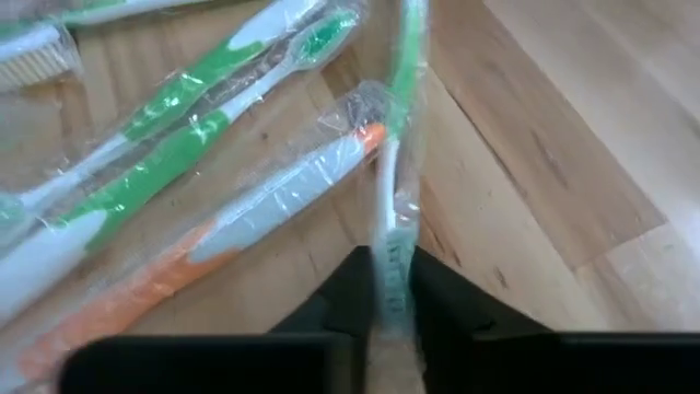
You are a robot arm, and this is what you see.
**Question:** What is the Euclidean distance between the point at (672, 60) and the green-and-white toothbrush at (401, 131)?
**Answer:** Straight line: 13.4 cm.

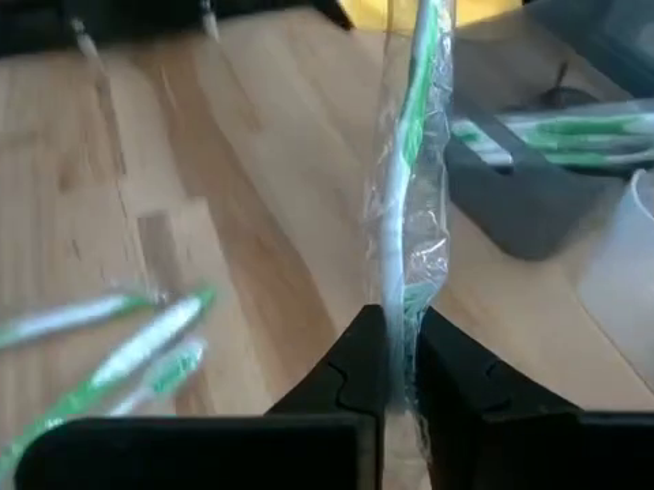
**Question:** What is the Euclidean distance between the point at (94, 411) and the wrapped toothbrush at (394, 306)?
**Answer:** Straight line: 18.6 cm.

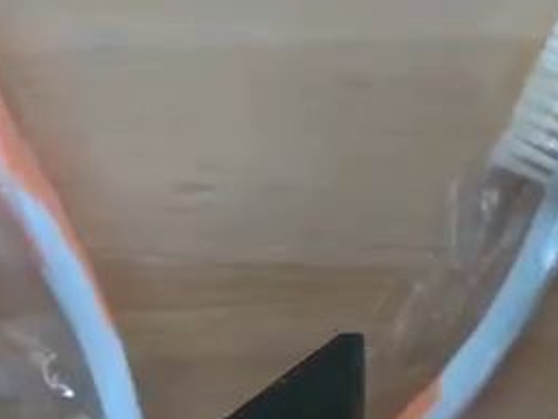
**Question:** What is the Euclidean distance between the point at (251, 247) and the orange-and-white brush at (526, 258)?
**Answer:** Straight line: 4.8 cm.

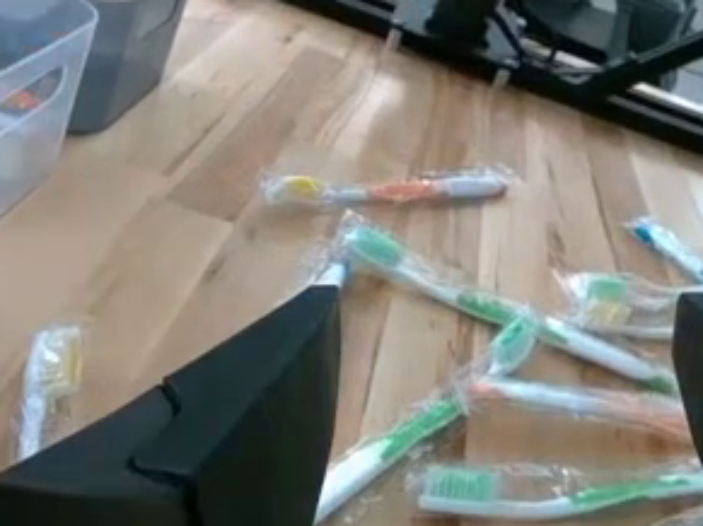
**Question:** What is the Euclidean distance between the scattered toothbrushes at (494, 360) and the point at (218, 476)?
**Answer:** Straight line: 30.8 cm.

